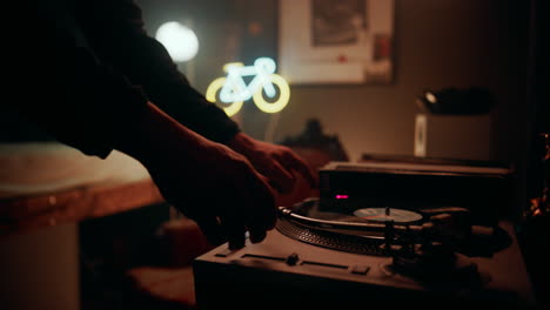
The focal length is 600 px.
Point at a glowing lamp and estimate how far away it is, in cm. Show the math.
Position in the image: (178, 40)
Endpoints: (160, 26), (194, 55)
Apparent size = sqrt((194 - 160)^2 + (55 - 26)^2) = 45 px
Physical size: about 22.9 cm
Distance from the camera = focal length * physical size / apparent size = 600 * 22.9 / 45 = 305.3 cm
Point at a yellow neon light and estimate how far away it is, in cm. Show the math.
Position in the image: (250, 91)
Endpoints: (207, 88), (288, 86)
Apparent size = sqrt((288 - 207)^2 + (88 - 86)^2) = 81 px
Physical size: about 29.7 cm
Distance from the camera = focal length * physical size / apparent size = 600 * 29.7 / 81 = 220.0 cm
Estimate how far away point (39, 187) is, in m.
2.631
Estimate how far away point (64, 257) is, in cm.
293.5
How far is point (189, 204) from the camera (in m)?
0.938
